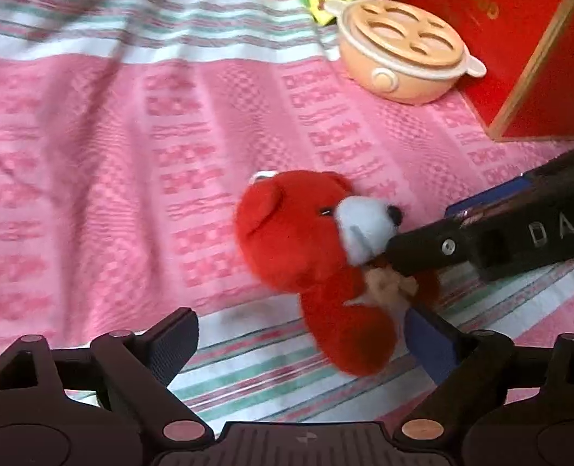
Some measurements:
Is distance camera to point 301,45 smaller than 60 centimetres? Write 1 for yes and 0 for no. 1
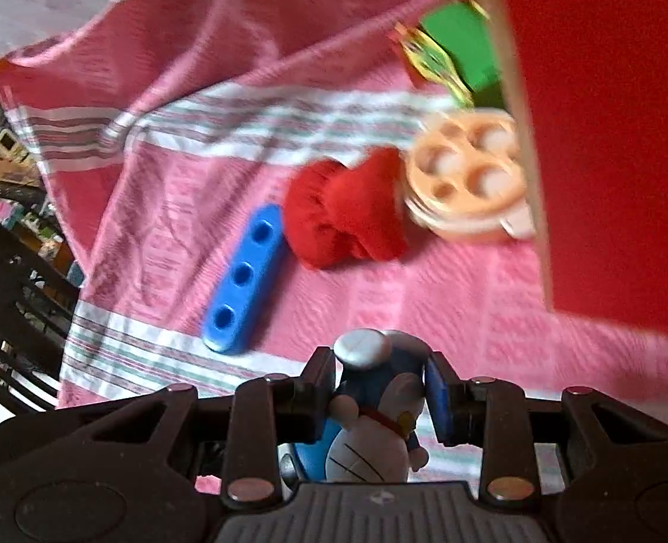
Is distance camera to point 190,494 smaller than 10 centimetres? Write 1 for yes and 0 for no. 1
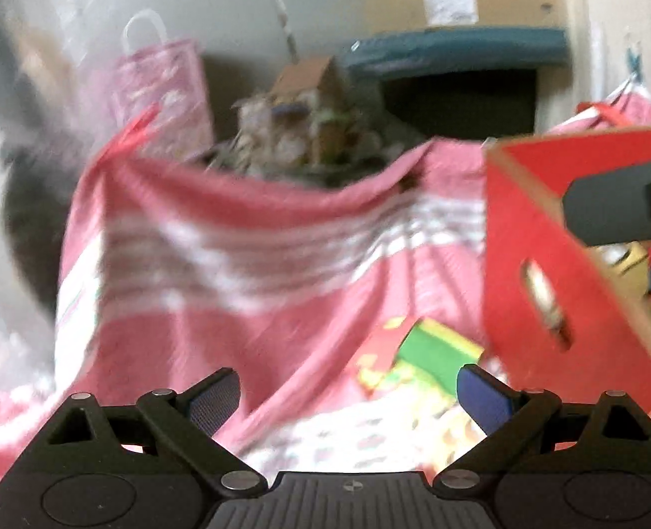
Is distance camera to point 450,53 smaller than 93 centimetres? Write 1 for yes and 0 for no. 1
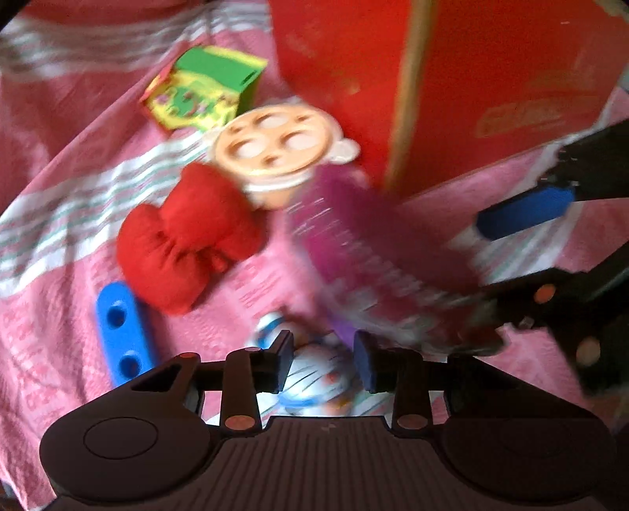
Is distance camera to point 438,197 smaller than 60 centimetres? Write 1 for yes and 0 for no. 1
